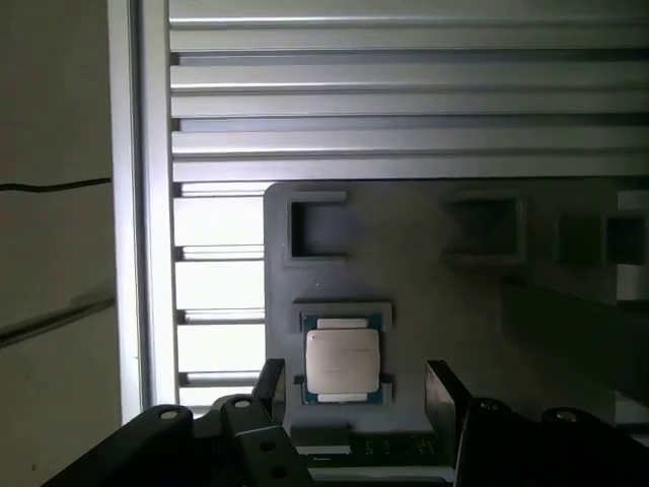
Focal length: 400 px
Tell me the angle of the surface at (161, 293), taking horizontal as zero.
0 degrees
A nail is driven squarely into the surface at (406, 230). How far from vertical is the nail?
1 degree
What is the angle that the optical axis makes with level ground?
89 degrees
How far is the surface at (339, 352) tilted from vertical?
90 degrees
